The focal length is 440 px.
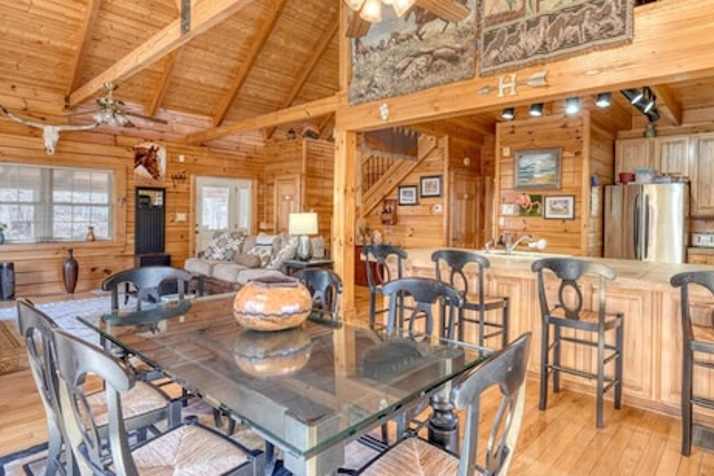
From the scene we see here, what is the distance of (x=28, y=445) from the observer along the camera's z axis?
2.64 m

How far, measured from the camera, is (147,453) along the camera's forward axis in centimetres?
160

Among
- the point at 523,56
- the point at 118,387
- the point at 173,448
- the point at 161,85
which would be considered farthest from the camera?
the point at 161,85

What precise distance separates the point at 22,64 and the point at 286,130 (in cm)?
442

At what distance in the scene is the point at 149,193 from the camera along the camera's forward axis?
8.19 m

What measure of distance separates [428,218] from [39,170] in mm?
6278

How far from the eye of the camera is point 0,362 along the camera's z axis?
4.05 m

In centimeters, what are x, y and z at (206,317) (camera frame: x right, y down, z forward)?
(-84, 44, 256)

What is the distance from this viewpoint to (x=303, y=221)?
609 cm

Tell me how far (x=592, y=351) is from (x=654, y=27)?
2.23 meters

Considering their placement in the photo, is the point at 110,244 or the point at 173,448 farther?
the point at 110,244

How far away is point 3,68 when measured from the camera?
21.5ft

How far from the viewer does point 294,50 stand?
307 inches

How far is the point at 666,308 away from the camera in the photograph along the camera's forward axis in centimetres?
275

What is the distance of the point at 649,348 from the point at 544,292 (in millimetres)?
745

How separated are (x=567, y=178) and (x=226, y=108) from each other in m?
6.10

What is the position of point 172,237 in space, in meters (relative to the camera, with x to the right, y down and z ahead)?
(-3.42, -0.04, 8.51)

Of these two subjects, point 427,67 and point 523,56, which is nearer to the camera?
point 523,56

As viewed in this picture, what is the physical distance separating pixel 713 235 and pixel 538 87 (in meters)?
4.39

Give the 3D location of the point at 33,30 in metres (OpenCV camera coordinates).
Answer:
(-4.36, -2.84, 6.19)

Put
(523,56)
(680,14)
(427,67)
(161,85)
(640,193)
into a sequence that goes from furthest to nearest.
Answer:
(161,85) → (640,193) → (427,67) → (523,56) → (680,14)

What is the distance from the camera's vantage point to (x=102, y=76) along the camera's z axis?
6156 millimetres

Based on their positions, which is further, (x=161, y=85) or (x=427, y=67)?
(x=161, y=85)
